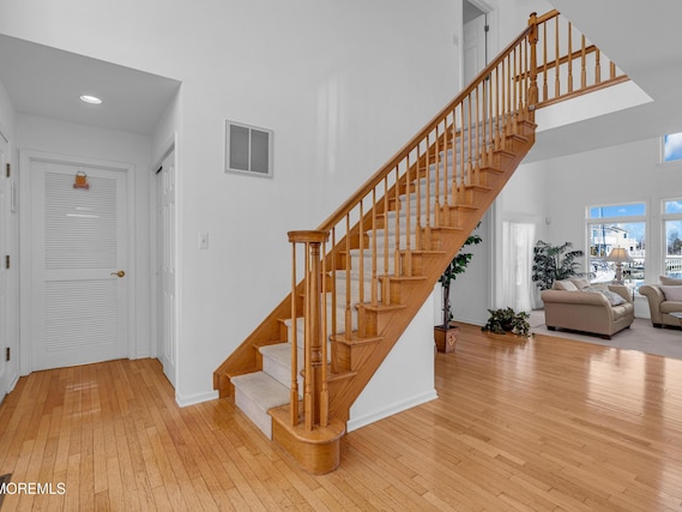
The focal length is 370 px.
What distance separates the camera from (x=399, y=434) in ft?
7.84

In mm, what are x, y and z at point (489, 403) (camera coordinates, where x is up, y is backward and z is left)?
(-1152, -2925, -1156)

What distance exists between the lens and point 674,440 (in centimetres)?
238

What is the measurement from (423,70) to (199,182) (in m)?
2.65

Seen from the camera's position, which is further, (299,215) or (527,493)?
(299,215)

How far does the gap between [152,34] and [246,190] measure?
123cm

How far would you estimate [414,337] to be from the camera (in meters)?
2.88

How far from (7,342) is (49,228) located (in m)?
1.08

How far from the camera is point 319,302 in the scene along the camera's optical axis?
79.4 inches

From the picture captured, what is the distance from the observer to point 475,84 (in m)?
3.41

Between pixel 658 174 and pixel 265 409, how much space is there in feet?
27.8

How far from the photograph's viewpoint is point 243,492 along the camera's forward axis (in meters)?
1.77

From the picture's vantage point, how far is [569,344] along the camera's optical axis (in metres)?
4.97

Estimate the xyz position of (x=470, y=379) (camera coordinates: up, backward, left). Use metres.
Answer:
(-1.16, -3.52, -1.21)

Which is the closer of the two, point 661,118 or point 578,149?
point 661,118

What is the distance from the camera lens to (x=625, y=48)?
223 cm

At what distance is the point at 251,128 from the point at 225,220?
2.51 feet

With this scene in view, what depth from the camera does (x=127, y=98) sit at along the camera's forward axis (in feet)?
9.59

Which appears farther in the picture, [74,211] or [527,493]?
[74,211]

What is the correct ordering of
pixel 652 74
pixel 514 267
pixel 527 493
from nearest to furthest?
1. pixel 527 493
2. pixel 652 74
3. pixel 514 267

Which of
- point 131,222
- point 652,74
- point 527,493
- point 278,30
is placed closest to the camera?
point 527,493

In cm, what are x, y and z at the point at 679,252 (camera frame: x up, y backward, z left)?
(7, -703, -623)

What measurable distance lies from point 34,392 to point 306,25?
378 cm
